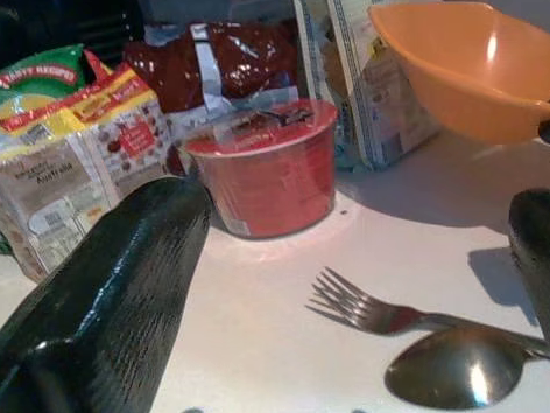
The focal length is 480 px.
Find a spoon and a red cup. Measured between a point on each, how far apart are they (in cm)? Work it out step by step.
Spoon: at (459, 368), depth: about 22.7 cm
Red cup: at (265, 162), depth: about 34.3 cm
Offset in the image plane: about 14.5 cm
Depth offset = 34.3 - 22.7 = 11.6 cm
Straight-line distance = sqrt(offset in the image plane^2 + depth offset^2) = sqrt(14.5^2 + 11.6^2) = 18.6 cm
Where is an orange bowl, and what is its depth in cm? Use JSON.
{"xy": [485, 70], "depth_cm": 39.0}
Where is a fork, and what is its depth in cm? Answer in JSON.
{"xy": [340, 300], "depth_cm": 28.8}
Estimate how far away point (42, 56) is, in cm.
43.5
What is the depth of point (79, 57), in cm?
44.7
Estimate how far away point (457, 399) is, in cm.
21.3
